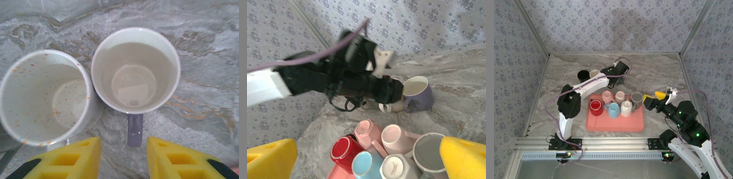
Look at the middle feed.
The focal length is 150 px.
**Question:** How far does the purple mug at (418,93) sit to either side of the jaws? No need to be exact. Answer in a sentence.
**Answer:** The TCP must translate sideways to align with the purple mug at (418,93), by 15 cm right.

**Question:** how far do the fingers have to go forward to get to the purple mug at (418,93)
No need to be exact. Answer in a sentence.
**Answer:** The purple mug at (418,93) lies ahead of the gripper tips, along the gripper axis, by 31 cm.

